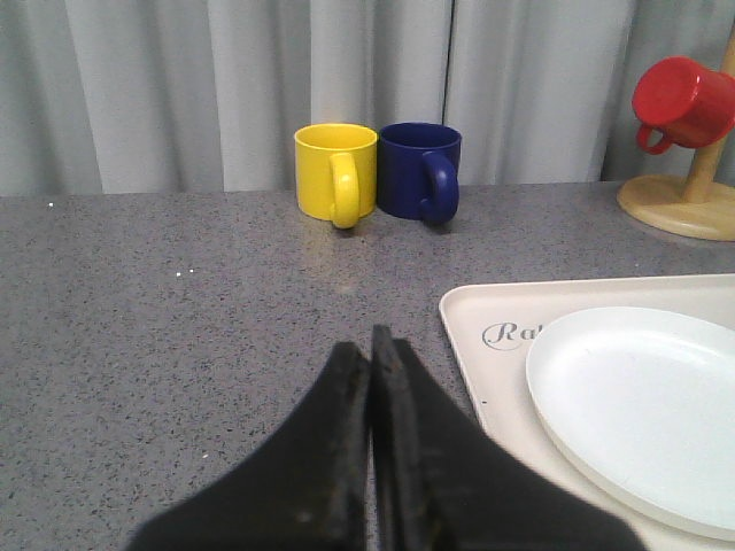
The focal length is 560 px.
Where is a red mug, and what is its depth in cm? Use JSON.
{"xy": [682, 98], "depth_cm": 50.8}
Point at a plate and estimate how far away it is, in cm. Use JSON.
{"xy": [632, 385], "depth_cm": 37.9}
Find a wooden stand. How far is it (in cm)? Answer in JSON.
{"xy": [693, 206], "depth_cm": 61.2}
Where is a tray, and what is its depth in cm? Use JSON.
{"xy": [494, 321], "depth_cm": 44.2}
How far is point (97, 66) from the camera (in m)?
0.585
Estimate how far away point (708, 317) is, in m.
0.451
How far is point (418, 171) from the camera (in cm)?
56.7
